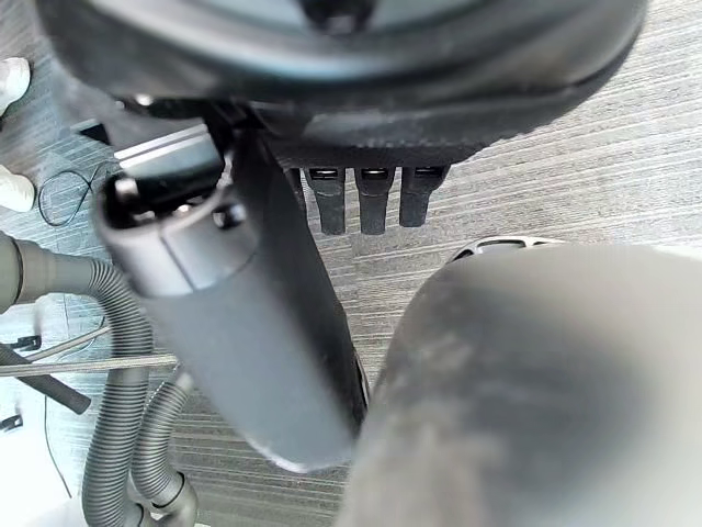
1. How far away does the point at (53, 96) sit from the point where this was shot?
100.6 centimeters.
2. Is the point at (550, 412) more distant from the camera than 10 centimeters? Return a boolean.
False
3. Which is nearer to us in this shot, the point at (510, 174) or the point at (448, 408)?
The point at (448, 408).
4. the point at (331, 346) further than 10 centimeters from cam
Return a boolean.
False
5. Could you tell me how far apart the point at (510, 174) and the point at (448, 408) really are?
59.9 centimeters.
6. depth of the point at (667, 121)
50.0 centimeters.
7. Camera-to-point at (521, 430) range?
6.7 centimeters.
